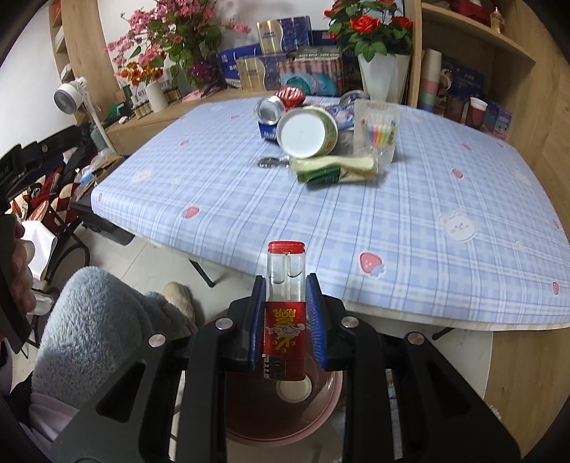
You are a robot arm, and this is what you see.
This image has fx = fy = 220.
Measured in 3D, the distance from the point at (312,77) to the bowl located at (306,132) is 452 mm.
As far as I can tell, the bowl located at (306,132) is 282 mm from the camera.
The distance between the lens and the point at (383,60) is 442 mm.
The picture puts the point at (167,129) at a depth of 609 mm.
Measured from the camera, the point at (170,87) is 1032 mm away.
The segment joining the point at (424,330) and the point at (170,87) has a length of 1772 mm.
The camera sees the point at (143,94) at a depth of 1137 mm.
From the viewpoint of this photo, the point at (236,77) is 900 mm away.
